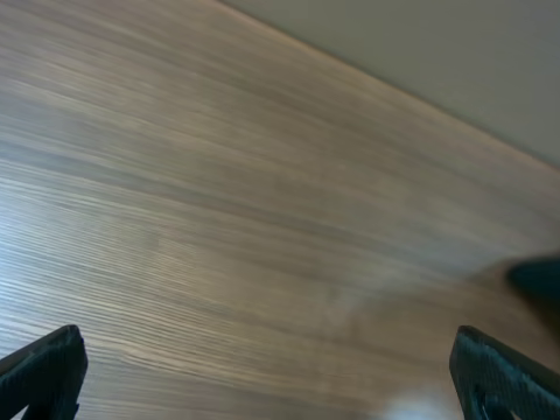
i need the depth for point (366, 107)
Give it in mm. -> 463 mm.
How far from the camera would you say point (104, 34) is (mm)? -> 357 mm.
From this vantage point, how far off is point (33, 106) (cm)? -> 30.8 cm.
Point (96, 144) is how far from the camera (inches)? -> 12.5 in.
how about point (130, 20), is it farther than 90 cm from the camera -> No.
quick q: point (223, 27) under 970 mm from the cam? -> Yes.
